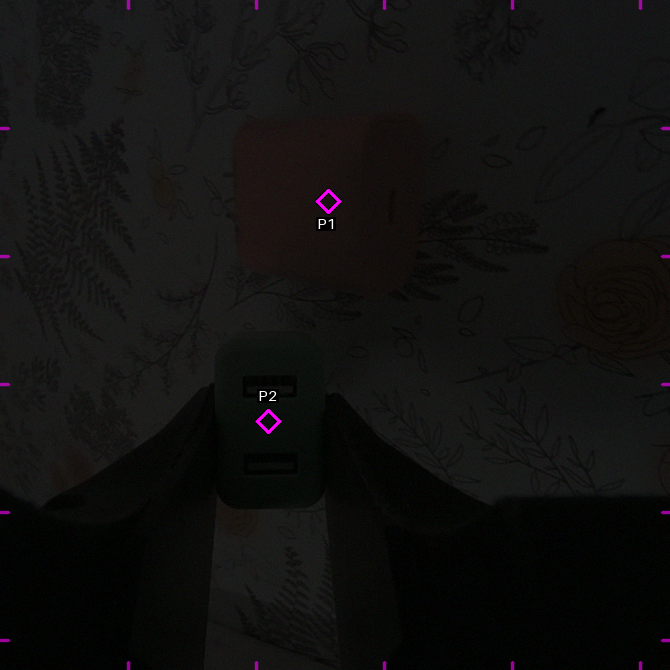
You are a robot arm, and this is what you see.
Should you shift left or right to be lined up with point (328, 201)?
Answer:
Right.
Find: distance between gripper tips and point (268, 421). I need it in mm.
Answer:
19 mm.
